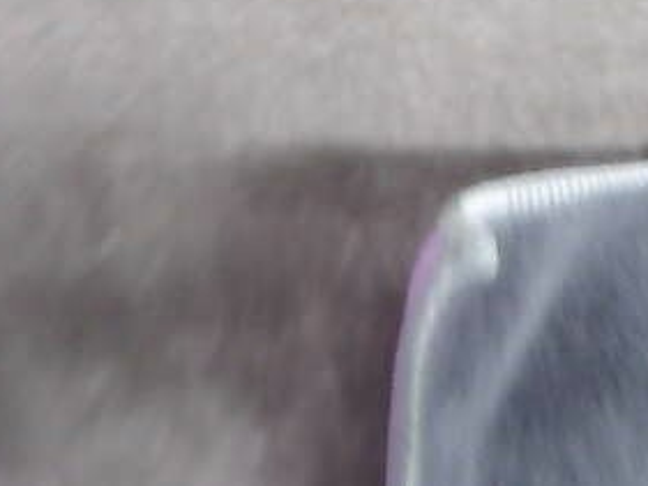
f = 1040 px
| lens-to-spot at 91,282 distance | 17.0 cm |
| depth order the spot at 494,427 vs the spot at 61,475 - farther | The spot at 494,427 |
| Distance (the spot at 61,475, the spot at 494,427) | 8.0 cm |
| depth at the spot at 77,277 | 16.9 cm |
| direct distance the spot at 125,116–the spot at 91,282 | 2.8 cm |
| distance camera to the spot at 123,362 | 16.9 cm |
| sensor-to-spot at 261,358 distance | 17.9 cm |
